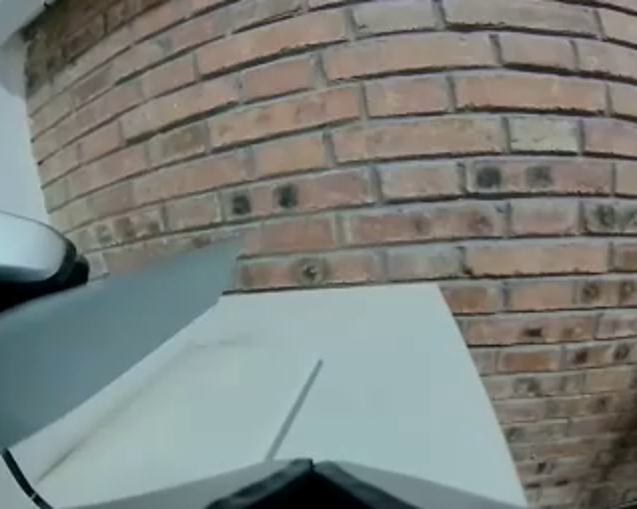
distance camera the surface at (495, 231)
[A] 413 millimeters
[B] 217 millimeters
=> [A] 413 millimeters
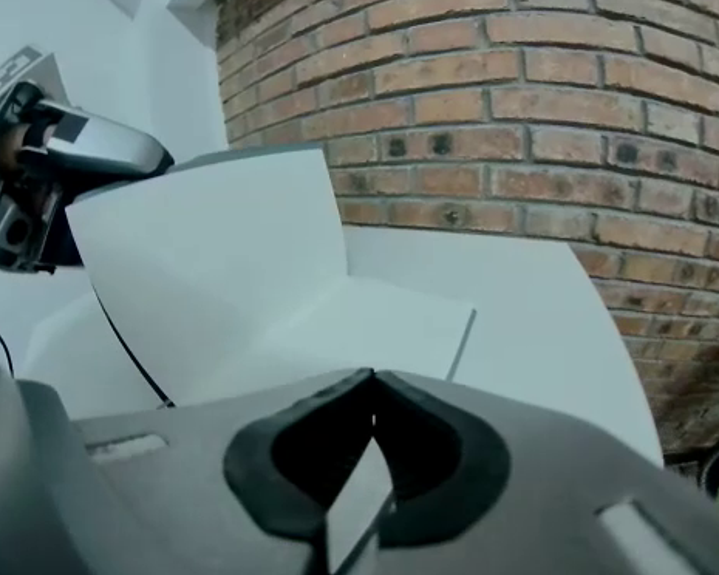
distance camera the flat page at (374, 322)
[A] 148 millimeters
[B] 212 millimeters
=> [B] 212 millimeters
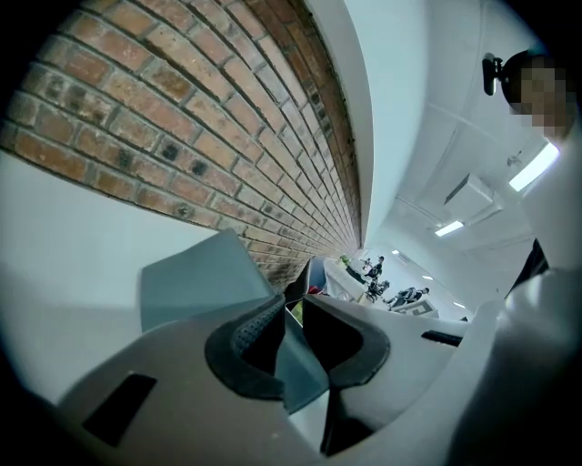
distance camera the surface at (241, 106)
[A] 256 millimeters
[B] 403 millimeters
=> [A] 256 millimeters
